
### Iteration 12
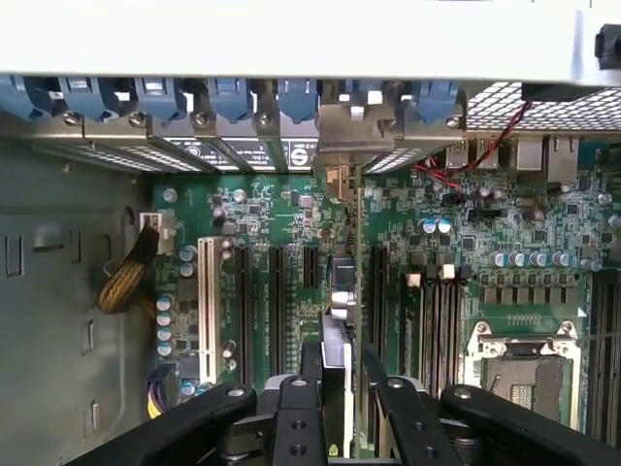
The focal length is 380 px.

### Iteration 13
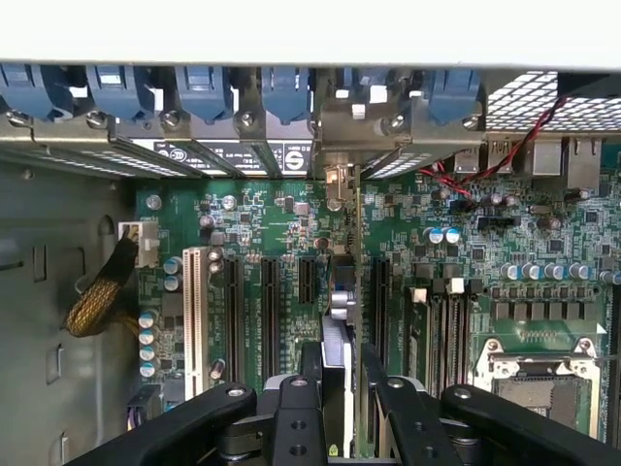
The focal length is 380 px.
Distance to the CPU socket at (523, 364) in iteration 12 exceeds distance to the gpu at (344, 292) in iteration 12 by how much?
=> 9.1cm
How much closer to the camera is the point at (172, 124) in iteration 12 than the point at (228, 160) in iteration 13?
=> 2.5cm
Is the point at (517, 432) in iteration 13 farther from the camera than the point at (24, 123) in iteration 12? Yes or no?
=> no
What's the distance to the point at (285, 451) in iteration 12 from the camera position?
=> 7.4cm
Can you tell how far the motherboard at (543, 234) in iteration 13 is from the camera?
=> 21.8cm
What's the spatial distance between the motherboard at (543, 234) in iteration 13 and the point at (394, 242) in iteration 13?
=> 8.7cm
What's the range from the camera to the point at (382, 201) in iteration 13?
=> 21.4cm
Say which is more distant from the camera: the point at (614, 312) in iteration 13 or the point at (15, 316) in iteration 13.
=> the point at (614, 312) in iteration 13
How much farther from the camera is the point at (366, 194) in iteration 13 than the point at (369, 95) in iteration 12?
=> 9.3cm
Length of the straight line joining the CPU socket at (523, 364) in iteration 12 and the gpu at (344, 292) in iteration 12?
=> 16.3cm
